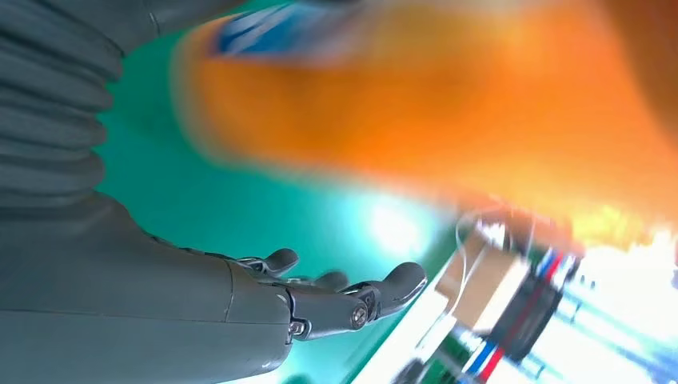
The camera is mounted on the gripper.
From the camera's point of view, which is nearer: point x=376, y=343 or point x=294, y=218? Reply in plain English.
Going with point x=294, y=218.
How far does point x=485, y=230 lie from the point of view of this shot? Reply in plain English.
83.0 centimeters, roughly.
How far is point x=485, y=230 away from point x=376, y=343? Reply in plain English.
Approximately 37.5 centimeters.
